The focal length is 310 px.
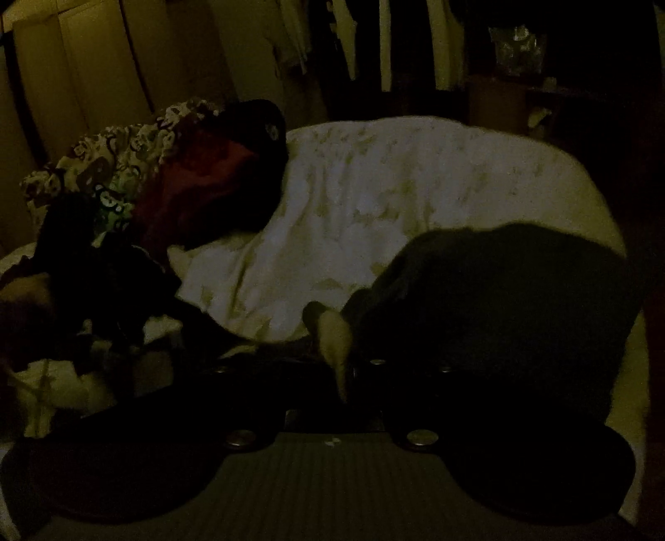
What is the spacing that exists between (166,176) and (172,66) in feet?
5.582

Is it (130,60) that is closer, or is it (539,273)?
(539,273)

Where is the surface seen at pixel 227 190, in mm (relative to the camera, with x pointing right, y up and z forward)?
(-211, 172, 554)

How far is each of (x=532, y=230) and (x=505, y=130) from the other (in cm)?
135.2

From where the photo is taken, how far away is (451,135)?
67.3 centimetres

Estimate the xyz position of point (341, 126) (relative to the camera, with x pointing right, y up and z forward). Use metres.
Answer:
(0.014, 0.485, 0.896)

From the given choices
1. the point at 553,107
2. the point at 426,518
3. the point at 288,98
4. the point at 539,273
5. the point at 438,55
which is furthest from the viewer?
the point at 288,98

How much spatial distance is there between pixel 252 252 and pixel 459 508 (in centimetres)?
50.4

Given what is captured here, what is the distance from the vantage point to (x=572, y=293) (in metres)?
0.191

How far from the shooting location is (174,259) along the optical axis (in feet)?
1.669

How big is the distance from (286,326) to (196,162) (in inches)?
17.18

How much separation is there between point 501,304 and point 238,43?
2650 mm

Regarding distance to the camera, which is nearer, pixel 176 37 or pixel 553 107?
pixel 553 107

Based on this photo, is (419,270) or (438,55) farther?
(438,55)

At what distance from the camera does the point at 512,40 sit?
978mm

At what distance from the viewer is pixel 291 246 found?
483mm

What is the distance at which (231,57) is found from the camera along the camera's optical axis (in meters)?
1.960

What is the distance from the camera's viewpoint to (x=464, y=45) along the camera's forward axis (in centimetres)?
120.3

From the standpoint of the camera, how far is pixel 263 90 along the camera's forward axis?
201.1 centimetres

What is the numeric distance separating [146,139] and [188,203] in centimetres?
23.5

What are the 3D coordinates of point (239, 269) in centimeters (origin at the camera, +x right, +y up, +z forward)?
(-15.8, 1.8, 48.9)

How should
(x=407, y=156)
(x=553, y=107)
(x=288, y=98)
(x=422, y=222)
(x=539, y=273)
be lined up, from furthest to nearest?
(x=288, y=98), (x=553, y=107), (x=407, y=156), (x=422, y=222), (x=539, y=273)

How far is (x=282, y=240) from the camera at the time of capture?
50.5cm
